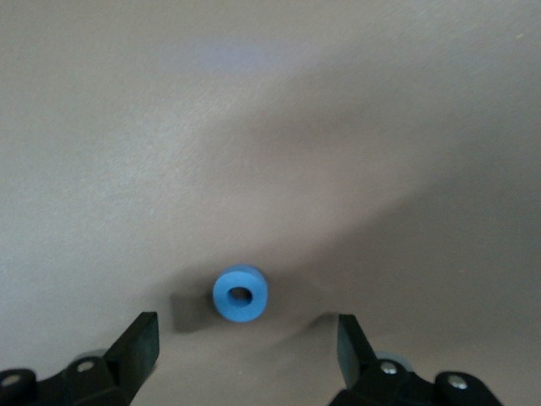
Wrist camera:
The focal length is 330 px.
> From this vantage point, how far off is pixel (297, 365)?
about 162 millimeters
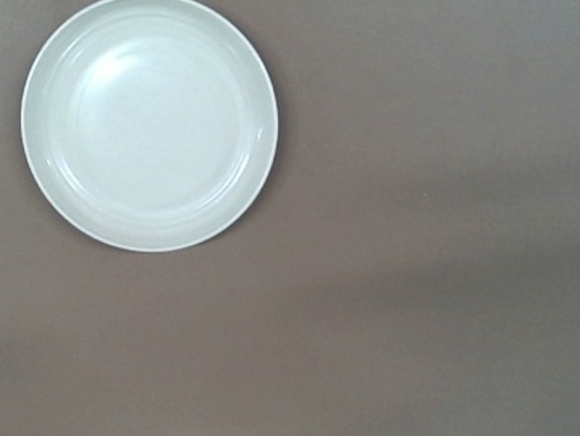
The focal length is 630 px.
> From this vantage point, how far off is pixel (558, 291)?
about 580 millimeters
